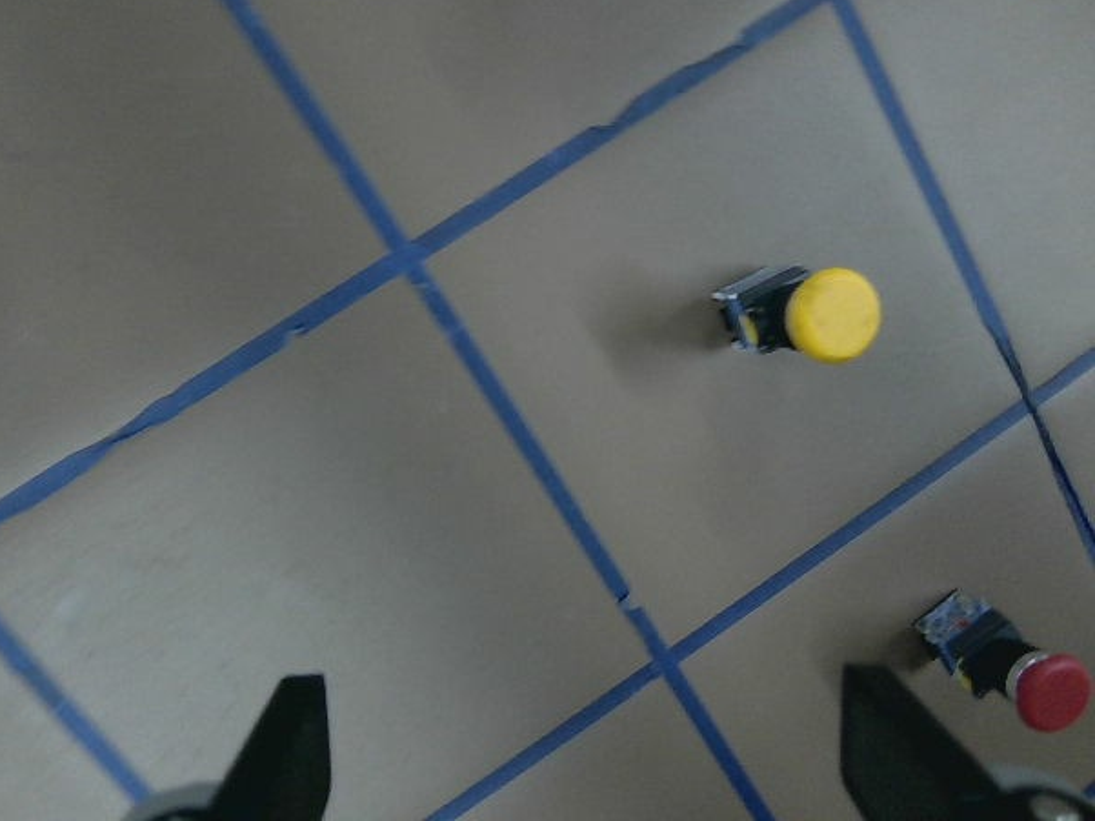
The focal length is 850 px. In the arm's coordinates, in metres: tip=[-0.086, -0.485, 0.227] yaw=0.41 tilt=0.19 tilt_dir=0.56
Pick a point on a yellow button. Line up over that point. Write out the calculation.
Yellow button: pixel (833, 310)
Going straight down, the gripper lands at: (447, 470)
Error right in the picture ≈ 0.145 m
Error up in the picture ≈ 0.069 m
Picture right, in the arm's axes = (cos(yaw), sin(yaw)) = (cos(0.41), sin(0.41)) = (0.917, 0.399)
Picture up, in the arm's axes = (-sin(yaw), cos(yaw)) = (-0.399, 0.917)
Move = error right × picture right + error up × picture up = 0.145 × (0.917, 0.399) + 0.069 × (-0.399, 0.917) = (0.105, 0.121) m
Target = tip + move = (-0.086, -0.485) + (0.105, 0.121) = (0.019, -0.364) m
Length of the move = √(0.105² + 0.121²) = 0.160 m
Already lined up (within 0.02 m)? 0.160 ≥ 0.02, so no
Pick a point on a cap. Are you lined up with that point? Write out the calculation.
Cap: pixel (1052, 689)
Going straight down, the gripper lands at: (447, 470)
Error right in the picture ≈ 0.267 m
Error up in the picture ≈ -0.106 m
Picture right, in the arm's axes = (cos(yaw), sin(yaw)) = (cos(0.41), sin(0.41)) = (0.917, 0.399)
Picture up, in the arm's axes = (-sin(yaw), cos(yaw)) = (-0.399, 0.917)
Move = error right × picture right + error up × picture up = 0.267 × (0.917, 0.399) + (-0.106) × (-0.399, 0.917) = (0.287, 0.009) m
Target = tip + move = (-0.086, -0.485) + (0.287, 0.009) = (0.201, -0.476) m
Length of the move = √(0.287² + 0.009²) = 0.287 m
Lined up (within 0.02 m)? 0.287 ≥ 0.02, so no
